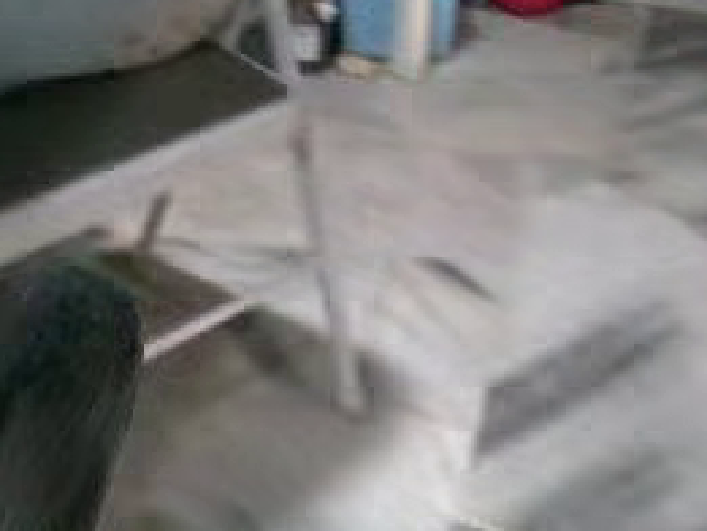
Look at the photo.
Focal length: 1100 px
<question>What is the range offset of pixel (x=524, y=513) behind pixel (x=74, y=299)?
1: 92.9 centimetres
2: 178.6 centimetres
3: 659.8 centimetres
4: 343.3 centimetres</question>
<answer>1</answer>
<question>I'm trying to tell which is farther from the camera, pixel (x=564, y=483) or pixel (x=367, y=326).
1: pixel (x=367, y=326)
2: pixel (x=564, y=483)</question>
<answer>1</answer>
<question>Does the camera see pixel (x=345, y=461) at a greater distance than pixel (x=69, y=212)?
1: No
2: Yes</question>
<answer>2</answer>
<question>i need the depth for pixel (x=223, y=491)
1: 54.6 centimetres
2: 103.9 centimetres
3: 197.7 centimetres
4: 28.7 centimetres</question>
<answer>2</answer>
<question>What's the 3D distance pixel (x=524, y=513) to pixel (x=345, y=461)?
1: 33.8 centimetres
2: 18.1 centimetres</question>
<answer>2</answer>
